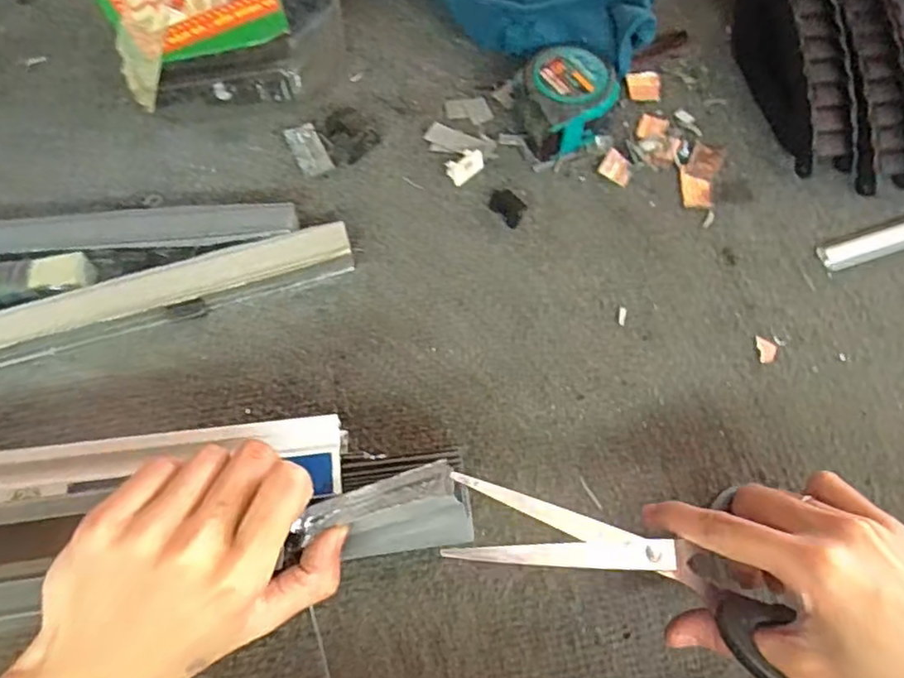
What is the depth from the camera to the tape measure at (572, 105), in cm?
41.7
